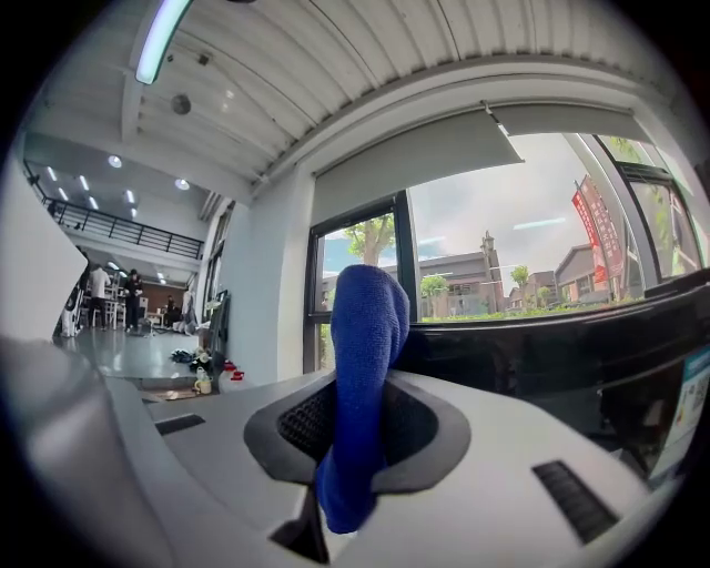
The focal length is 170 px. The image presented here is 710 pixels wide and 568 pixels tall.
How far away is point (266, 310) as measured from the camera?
1.346m

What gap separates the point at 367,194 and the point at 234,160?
192.6cm

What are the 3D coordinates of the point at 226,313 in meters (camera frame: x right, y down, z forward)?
(-1.882, 0.380, 1.980)

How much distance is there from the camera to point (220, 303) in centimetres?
189.4

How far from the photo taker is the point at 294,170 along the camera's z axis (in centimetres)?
155.0

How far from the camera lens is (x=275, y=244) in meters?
1.431

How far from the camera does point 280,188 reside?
1639 mm

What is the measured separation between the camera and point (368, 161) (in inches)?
50.06

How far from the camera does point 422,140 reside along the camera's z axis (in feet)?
3.323

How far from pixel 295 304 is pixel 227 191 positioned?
6.570ft

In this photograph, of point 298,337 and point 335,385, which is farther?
point 298,337

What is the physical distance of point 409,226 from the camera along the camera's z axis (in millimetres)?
1031

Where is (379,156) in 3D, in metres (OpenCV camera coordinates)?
(0.167, -1.103, 1.210)

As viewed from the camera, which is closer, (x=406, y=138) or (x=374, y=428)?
(x=374, y=428)

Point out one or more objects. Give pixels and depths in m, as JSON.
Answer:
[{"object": "blue cloth", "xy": [362, 376], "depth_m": 0.077}]

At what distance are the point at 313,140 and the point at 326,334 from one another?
1.891 metres

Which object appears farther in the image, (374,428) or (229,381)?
(229,381)

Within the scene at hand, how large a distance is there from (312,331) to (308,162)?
5.665 feet
